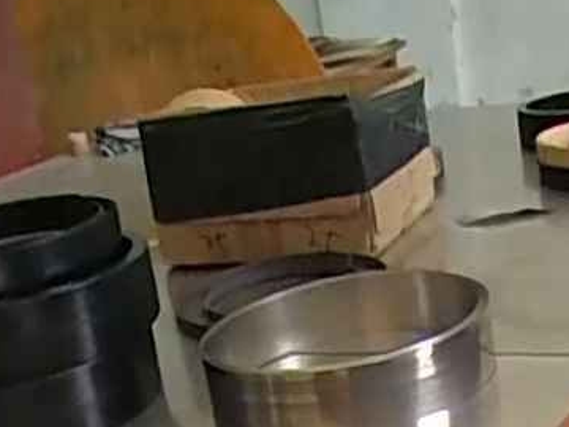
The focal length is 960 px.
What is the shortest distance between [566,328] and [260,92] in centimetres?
65.9

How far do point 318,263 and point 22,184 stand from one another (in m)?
1.198

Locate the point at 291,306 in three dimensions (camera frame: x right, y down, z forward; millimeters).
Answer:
(5, 67, 696)

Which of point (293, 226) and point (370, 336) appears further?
point (293, 226)

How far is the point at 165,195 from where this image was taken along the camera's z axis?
1045mm

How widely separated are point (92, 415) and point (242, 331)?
0.400 feet

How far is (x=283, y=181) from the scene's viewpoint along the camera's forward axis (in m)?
0.965

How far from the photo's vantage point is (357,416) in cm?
57.5

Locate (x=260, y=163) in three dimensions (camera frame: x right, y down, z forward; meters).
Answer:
(-0.024, -0.050, 0.959)

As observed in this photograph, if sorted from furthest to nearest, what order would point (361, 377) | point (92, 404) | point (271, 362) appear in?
point (271, 362)
point (92, 404)
point (361, 377)

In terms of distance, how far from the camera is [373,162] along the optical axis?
1005 millimetres

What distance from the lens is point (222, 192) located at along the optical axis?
1013mm

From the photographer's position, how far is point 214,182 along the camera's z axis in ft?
3.295

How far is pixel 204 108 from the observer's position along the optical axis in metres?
0.954

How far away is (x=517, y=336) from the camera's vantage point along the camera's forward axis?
2.230 ft

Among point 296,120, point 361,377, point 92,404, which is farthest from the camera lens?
point 296,120

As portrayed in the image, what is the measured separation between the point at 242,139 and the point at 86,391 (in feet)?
1.244

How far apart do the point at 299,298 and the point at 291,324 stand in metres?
0.020

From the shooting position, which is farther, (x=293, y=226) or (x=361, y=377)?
(x=293, y=226)

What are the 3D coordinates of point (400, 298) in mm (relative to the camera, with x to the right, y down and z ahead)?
(86, 63, 714)

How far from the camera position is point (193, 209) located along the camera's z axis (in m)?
1.041

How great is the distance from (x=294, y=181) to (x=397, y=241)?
12.1 centimetres

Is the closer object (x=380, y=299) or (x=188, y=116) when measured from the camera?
(x=380, y=299)
